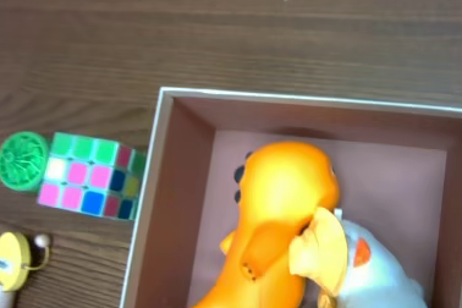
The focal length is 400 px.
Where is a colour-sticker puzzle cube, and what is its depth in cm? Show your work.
Position in the image: (94, 170)
Edges: (84, 213), (100, 138)
Apparent size = √((100 − 84)² + (213 − 138)²) = 77 px
Real size ≈ 5.6 cm
Distance = focal length × real size ÷ apparent size = 400 × 5.6 ÷ 77 = 29.1 cm
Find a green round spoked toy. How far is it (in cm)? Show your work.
Position in the image: (21, 157)
Edges: (14, 189), (27, 131)
Apparent size = √((27 − 14)² + (189 − 131)²) = 59 px
Real size ≈ 5.2 cm
Distance = focal length × real size ÷ apparent size = 400 × 5.2 ÷ 59 = 35.3 cm
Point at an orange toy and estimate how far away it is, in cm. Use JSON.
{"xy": [252, 301], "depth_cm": 24.8}
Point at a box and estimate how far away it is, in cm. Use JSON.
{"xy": [405, 148], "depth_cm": 30.4}
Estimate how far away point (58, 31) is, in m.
0.382
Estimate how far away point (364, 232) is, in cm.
24.9
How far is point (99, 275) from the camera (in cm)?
33.8
